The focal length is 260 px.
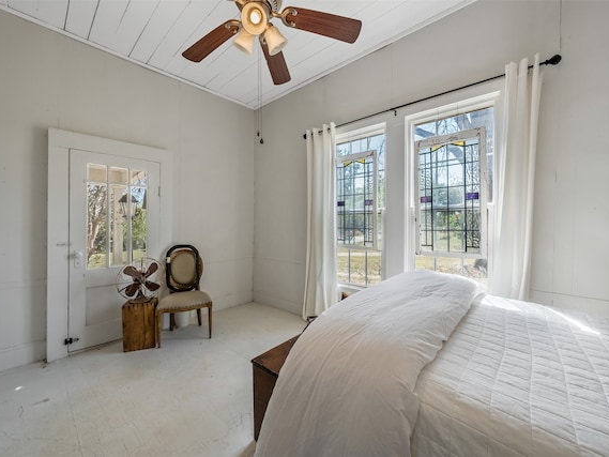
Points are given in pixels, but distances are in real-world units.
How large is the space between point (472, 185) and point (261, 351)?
7.81ft

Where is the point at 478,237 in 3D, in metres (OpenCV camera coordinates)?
(1.41, 0.07, 2.12)

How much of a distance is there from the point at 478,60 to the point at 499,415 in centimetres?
251

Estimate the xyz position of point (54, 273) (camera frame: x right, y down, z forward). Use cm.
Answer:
(-225, 40, 221)

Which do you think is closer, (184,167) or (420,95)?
(420,95)

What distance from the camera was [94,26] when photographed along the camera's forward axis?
7.30 feet

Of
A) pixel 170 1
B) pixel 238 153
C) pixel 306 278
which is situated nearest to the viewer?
pixel 170 1

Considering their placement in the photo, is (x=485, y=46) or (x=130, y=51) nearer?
(x=485, y=46)

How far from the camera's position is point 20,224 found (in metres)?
2.11

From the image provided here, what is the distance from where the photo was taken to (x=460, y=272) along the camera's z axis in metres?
2.27

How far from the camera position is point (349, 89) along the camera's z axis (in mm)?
2895

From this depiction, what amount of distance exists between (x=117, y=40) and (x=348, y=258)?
10.7ft

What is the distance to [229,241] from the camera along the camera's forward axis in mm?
3643

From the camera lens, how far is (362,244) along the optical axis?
9.39ft

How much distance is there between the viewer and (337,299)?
117 inches

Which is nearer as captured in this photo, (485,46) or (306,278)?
(485,46)

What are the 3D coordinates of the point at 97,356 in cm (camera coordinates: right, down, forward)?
(-189, 117, 227)

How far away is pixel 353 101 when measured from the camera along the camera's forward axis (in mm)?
2868

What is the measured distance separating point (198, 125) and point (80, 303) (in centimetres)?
237

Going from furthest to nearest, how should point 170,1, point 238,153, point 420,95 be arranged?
point 238,153 > point 420,95 > point 170,1

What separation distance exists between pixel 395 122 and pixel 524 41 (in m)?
1.01

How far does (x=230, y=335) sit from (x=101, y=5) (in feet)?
10.4

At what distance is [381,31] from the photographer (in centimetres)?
239
